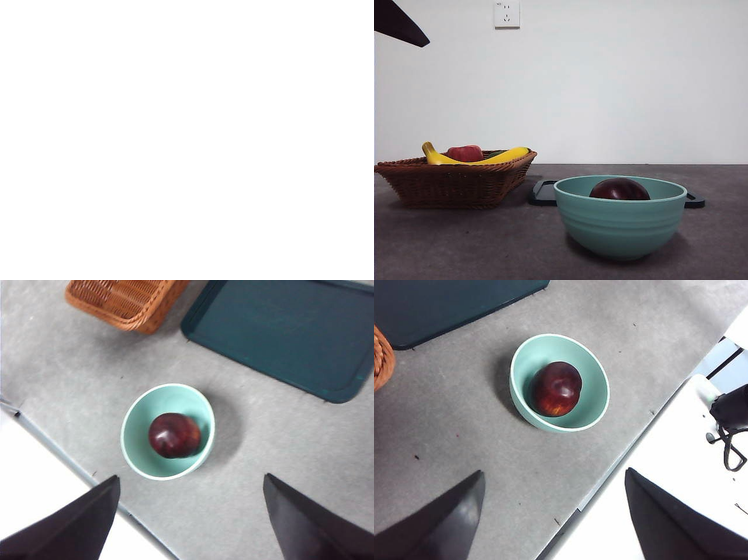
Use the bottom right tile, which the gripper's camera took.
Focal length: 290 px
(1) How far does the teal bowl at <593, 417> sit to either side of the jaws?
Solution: 1.6 inches to the right.
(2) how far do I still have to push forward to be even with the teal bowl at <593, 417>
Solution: 8.0 inches.
